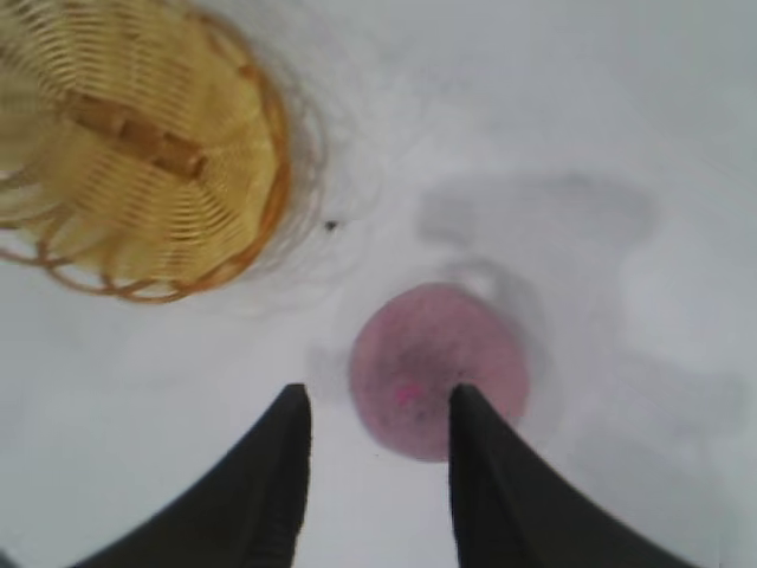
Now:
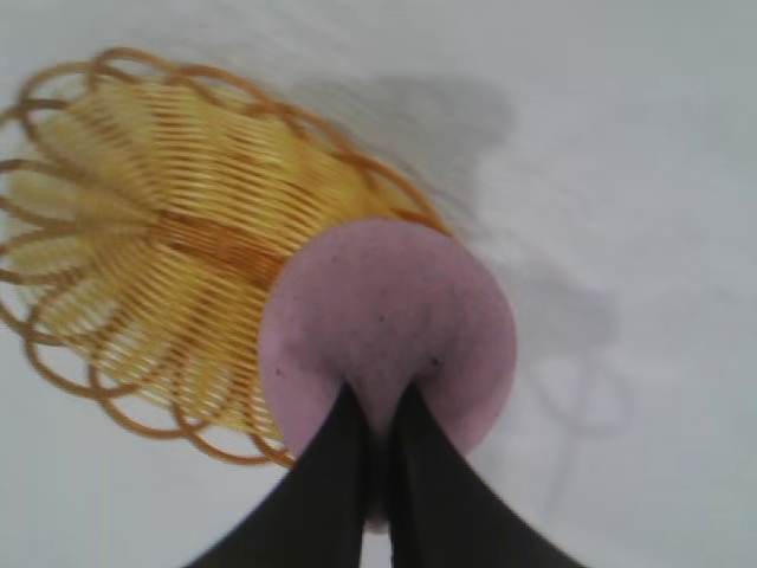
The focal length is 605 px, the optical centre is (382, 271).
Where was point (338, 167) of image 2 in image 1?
[187, 26]
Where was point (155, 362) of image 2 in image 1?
[40, 213]
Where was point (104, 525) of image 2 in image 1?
[3, 385]
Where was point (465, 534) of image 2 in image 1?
on the gripper
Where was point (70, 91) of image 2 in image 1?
out of view
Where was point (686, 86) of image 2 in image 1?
out of view
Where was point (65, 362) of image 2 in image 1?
out of view
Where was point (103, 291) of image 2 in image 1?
[14, 152]
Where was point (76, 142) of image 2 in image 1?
out of view
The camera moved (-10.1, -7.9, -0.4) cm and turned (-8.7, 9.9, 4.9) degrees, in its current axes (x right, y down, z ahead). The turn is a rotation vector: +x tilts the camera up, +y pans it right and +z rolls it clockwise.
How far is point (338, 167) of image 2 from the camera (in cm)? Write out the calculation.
Match in image 1: (187, 26)
Lens distortion: small
Corrected for the turn = (187, 26) rotated by (8.7, -9.9, -4.9) degrees = (13, -89)
Shift in x = 13 - 338 = -325 px
Pixels from centre = 13 - 382 = -369 px
Depth = (focal length × move right - pixels from centre × move ahead) / shift = (605 × (-10.1) - (-369) × (-0.4)) / (-325) = (-6110.5 - 147.6) / (-325) = -6258.1 / (-325) = 19.3 cm
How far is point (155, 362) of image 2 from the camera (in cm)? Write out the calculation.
Match in image 1: (40, 213)
Lens distortion: small
Corrected for the turn = (40, 213) rotated by (8.7, -9.9, -4.9) degrees = (-135, 144)
Shift in x = -135 - 155 = -290 px
Pixels from centre = -135 - 382 = -517 px
Depth = (focal length × move right - pixels from centre × move ahead) / shift = (605 × (-10.1) - (-517) × (-0.4)) / (-290) = (-6110.5 - 206.8) / (-290) = -6317.3 / (-290) = 21.8 cm
